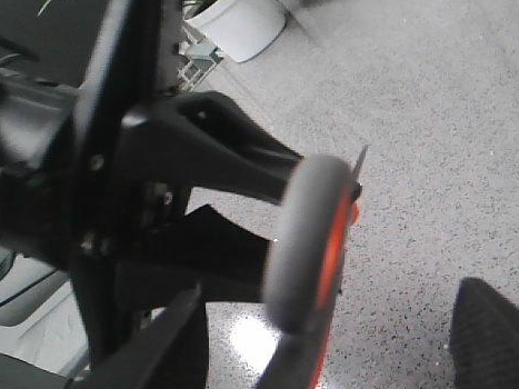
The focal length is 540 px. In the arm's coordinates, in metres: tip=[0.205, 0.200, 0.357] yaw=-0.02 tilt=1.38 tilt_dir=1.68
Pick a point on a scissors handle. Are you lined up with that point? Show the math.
Scissors handle: at (310, 243)
Going straight down, the gripper lands at: (334, 324)
Gap right in the picture ~ 0.005 m (measured in the arm's xy plane; from this camera angle, the point appears left of the landing spot)
Gap up in the picture ~ 0.008 m
Picture right, in the arm's axes = (cos(yaw), sin(yaw)) = (cos(-0.02), sin(-0.02)) = (1.000, -0.020)
Picture up, in the arm's axes = (-sin(yaw), cos(yaw)) = (0.020, 1.000)
Move = gap right * picture right + gap up * picture up = 0.005 * (1.000, -0.020) + 0.008 * (0.020, 1.000) = (0.005, 0.008) m
Goal = tip + move = (0.205, 0.200) + (0.005, 0.008) = (0.210, 0.208) m
Distance to move = sqrt(0.005**2 + 0.008**2) = 0.009 m
Lined up (within 0.02 m)? 0.009 < 0.02, so yes
